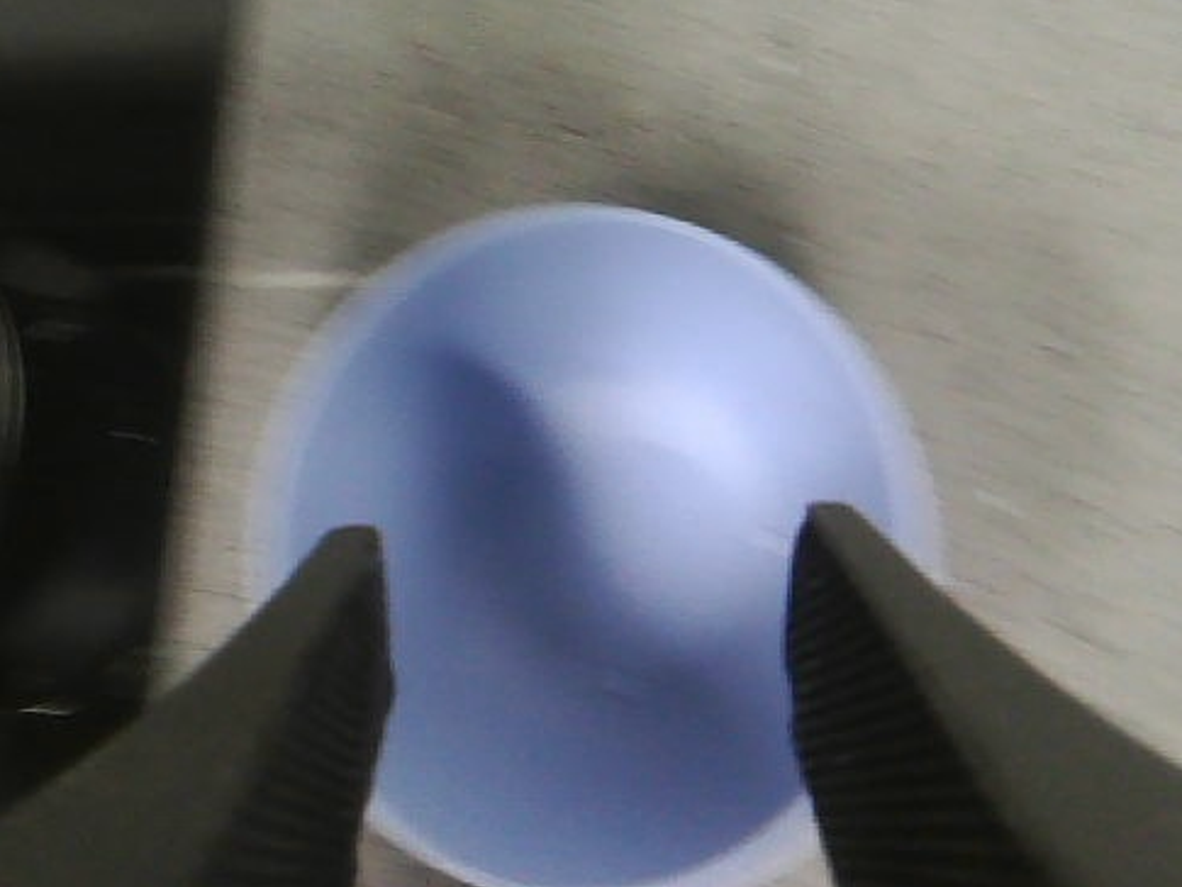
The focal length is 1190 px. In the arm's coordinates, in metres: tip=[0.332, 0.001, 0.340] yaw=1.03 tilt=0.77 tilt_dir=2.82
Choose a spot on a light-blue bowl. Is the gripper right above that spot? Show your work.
Light-blue bowl: pixel (586, 413)
Spot straight below the gripper: (767, 699)
Error right in the image ≈ -0.041 m
Error up in the image ≈ 0.074 m
Image right, in the arm's axes = (cos(yaw), sin(yaw)) = (cos(1.03), sin(1.03)) = (0.515, 0.857)
Image up, in the arm's axes = (-sin(yaw), cos(yaw)) = (-0.857, 0.515)
Move = error right * image right + error up * image up = -0.041 * (0.515, 0.857) + 0.074 * (-0.857, 0.515) = (-0.085, 0.003) m
Target = tip + move = (0.332, 0.001) + (-0.085, 0.003) = (0.247, 0.004) m
Length of the move = sqrt((-0.085)^2 + 0.003^2) = 0.085 m
Lined up (within 0.02 m)? 0.085 >= 0.02, so no
